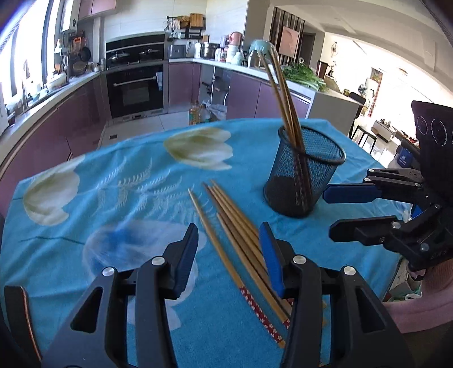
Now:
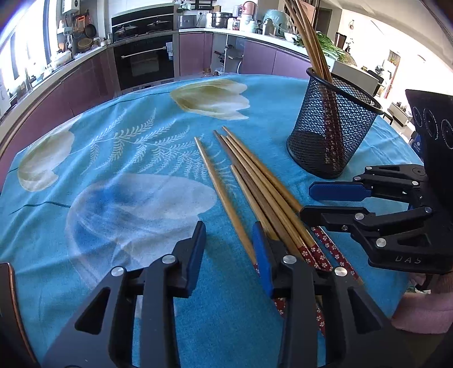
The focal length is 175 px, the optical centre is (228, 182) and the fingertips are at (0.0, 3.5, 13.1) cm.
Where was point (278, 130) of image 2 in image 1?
[256, 178]
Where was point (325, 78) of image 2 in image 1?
[295, 138]
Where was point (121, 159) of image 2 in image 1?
[127, 206]
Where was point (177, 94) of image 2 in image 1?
[170, 144]
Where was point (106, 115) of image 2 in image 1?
[108, 160]
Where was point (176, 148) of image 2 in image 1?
[172, 198]
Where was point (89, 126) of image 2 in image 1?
[93, 170]
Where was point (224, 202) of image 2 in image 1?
[214, 241]
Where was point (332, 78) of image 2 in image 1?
[303, 132]
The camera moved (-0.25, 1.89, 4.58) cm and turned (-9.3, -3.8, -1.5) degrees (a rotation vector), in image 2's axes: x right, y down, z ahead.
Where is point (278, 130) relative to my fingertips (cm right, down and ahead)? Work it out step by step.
In image 1: (256, 178)
Lens distortion: too large to triangulate
Depth by eye ≈ 21.5 cm
Right of the camera ≈ 6.5 cm
Down from the camera ≈ -6.8 cm
From the fingertips = (right, down, depth) - fingertips = (6.5, -6.8, 21.5) - (0.0, 3.5, 13.1) = (6.5, -10.3, 8.4) cm
Between the fingers? no
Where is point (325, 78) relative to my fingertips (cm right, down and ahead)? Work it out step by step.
In image 1: (295, 138)
Lens distortion: too large to triangulate
Depth by eye ≈ 13.7 cm
Right of the camera ≈ 10.1 cm
Down from the camera ≈ -10.9 cm
From the fingertips = (right, down, depth) - fingertips = (10.1, -10.9, 13.7) - (0.0, 3.5, 13.1) = (10.1, -14.4, 0.6) cm
Between the fingers? no
